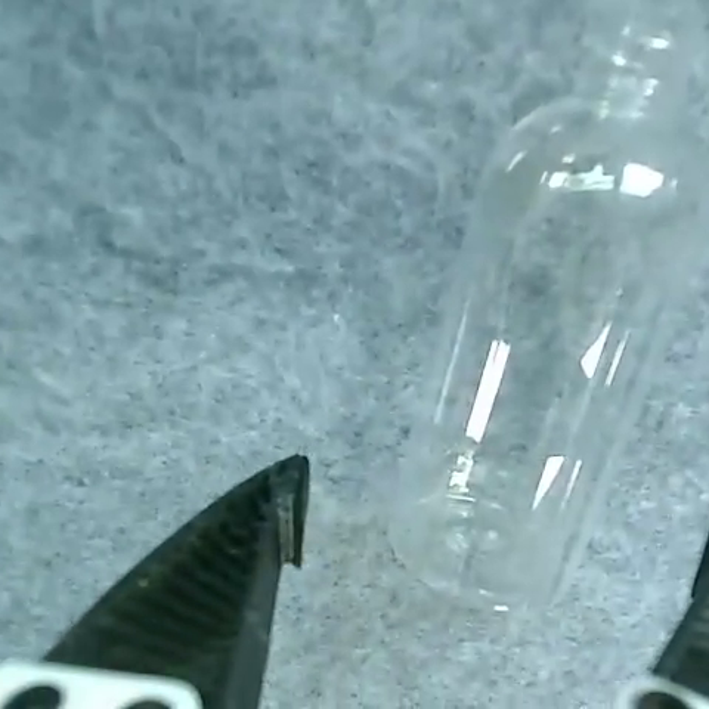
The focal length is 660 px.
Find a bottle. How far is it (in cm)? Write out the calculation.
Location: (582, 244)
Edge pixels: (458, 267), (664, 329)
Span in pixels = sqrt((664 - 458)**2 + (329 - 267)**2) = 215 px
Physical span ~ 4.9 cm
Distance = focal length * physical span / span in pixels = 660 * 4.9 / 215 = 15.0 cm
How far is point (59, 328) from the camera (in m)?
0.147
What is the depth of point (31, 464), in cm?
15.8
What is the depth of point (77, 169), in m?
0.136
